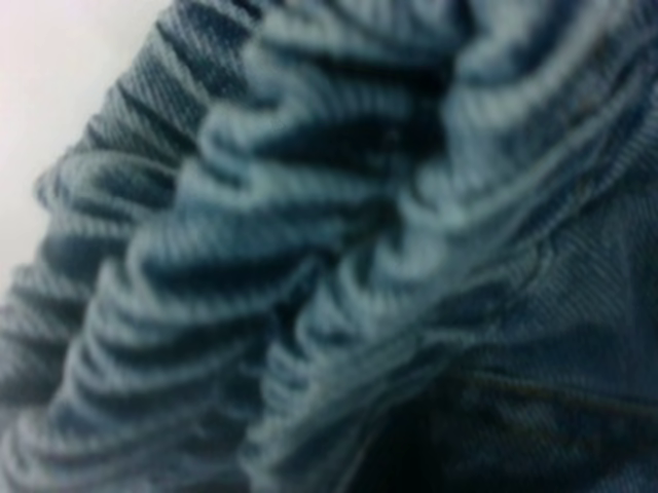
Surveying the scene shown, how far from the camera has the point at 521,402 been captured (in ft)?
0.375
